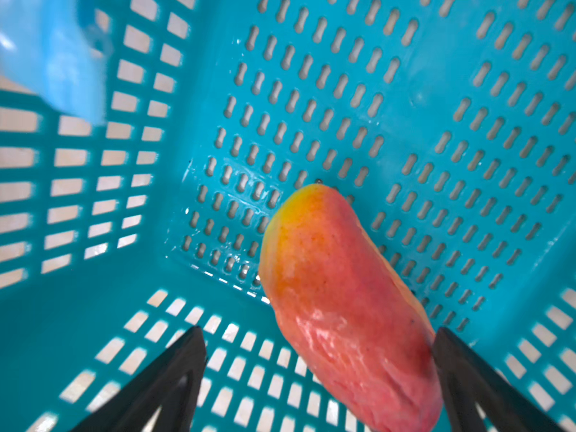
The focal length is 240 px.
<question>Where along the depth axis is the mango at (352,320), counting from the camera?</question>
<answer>approx. 9 centimeters</answer>
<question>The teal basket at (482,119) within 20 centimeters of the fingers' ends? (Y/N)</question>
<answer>Y</answer>
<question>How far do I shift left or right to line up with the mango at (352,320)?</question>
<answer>1 centimeter to the right</answer>
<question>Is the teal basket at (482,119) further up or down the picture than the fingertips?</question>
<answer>up</answer>
